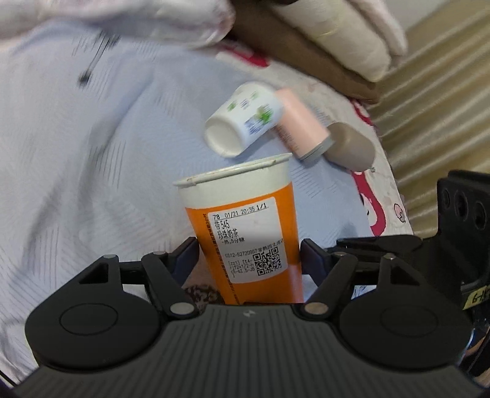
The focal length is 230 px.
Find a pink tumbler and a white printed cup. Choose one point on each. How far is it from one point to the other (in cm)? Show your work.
Pink tumbler: pixel (301, 125), depth ≈ 31.5 cm
White printed cup: pixel (242, 122), depth ≈ 23.0 cm
Offset across the image ≈ 8.6 cm
Depth offset = 31.5 − 23.0 = 8.5 cm
Distance = √(offset across the image² + depth offset²) = √(8.6² + 8.5²) = 12.1 cm
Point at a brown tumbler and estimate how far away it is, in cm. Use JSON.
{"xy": [352, 145], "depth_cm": 36.9}
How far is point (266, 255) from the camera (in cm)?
12.7
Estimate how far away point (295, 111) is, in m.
0.31
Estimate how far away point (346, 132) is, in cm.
36.4
